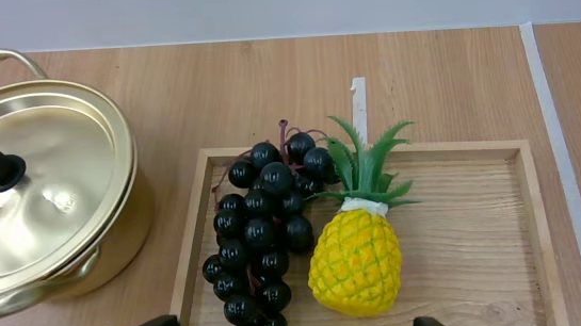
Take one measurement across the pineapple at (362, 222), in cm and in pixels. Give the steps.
True size ≈ 10.7 cm
Opposite edges: (351, 314), (372, 147)
Size in the image = √((372 - 351)² + (314 - 147)²) = 168 px
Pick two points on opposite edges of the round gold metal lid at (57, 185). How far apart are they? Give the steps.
True size ≈ 7.5 cm
Opposite edges: (14, 185), (128, 185)
Size in the image = 128 - 14 = 114 px
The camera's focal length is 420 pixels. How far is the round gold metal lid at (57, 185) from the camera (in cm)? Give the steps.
Depth = focal length × true size / size in the image = 420 × 7.5 / 114 = 27.6 cm
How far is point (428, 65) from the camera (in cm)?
38.7
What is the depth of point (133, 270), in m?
0.321
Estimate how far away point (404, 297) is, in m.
0.289
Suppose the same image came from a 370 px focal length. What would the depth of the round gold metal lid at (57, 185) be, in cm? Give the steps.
Depth = focal length × true size / size in the image = 370 × 7.5 / 114 = 24.3 cm
